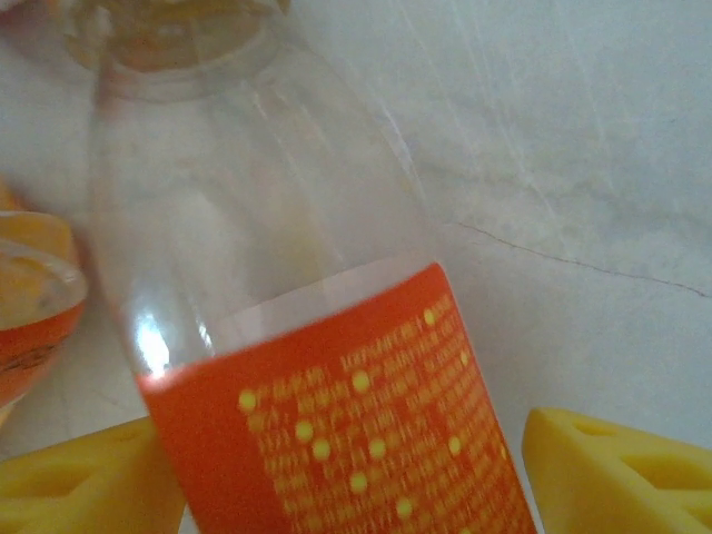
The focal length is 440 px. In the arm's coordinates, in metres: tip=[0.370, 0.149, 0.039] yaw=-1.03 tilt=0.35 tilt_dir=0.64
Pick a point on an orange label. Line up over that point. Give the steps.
Orange label: pixel (335, 446)
Where the gripper would land: (360, 391)
Offset right in the picture ~ -0.002 m
Offset up in the picture ~ 0.015 m, after correcting for the viewing angle (in raw pixels, the point is below the landing spot)
Picture right, in the arm's axes = (cos(yaw), sin(yaw)) = (cos(-1.03), sin(-1.03)) = (0.515, -0.857)
Picture up, in the arm's axes = (-sin(yaw), cos(yaw)) = (0.857, 0.515)
Move = offset right * picture right + offset up * picture up = -0.002 * (0.515, -0.857) + 0.015 * (0.857, 0.515) = (0.012, 0.009) m
Target = tip + move = (0.370, 0.149) + (0.012, 0.009) = (0.382, 0.158) m
Length of the move = sqrt(0.012**2 + 0.009**2) = 0.015 m
Already lined up (within 0.02 m)? 0.015 < 0.02, so yes
